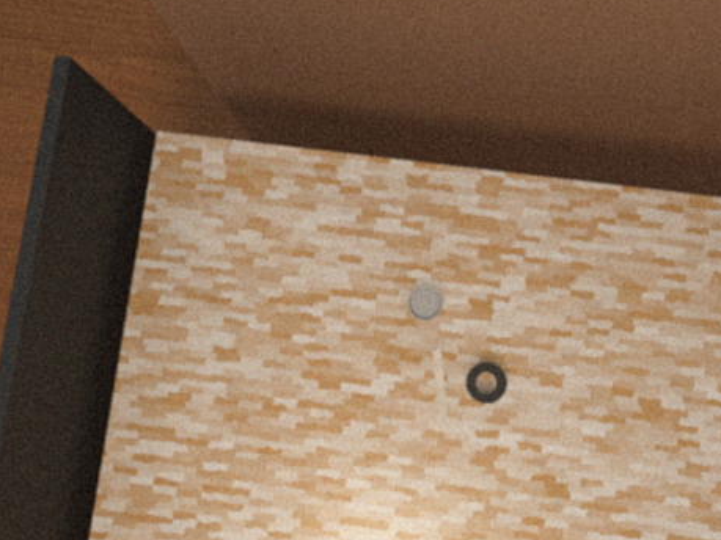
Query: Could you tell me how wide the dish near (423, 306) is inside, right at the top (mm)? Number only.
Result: 49
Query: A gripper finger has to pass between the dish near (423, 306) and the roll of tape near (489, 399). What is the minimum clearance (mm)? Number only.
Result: 94
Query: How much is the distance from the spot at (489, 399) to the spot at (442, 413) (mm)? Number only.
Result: 73
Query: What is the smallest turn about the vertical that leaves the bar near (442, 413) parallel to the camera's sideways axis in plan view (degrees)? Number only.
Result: 86
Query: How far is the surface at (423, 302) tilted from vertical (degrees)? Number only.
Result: 89
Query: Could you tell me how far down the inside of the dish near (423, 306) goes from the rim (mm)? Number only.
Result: 8
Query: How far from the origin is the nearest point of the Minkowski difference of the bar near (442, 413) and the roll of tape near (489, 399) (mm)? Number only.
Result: 32
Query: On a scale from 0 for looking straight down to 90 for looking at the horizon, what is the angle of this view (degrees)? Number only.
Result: 9
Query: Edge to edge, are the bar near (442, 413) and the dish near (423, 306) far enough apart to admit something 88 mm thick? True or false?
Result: false
